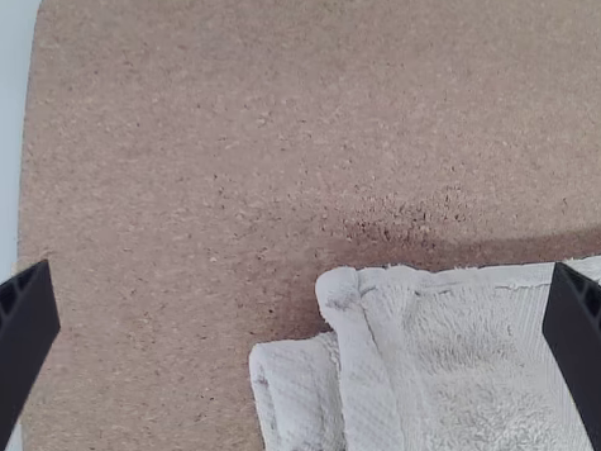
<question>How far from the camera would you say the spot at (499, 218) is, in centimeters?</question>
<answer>23.6 cm</answer>
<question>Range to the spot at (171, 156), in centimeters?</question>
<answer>22.7 cm</answer>
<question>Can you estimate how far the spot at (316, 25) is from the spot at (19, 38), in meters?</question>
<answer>0.112 m</answer>
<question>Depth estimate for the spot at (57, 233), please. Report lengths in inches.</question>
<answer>8.5 in</answer>
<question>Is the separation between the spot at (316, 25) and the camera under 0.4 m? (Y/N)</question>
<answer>Y</answer>
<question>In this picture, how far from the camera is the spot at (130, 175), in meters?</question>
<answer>0.224 m</answer>
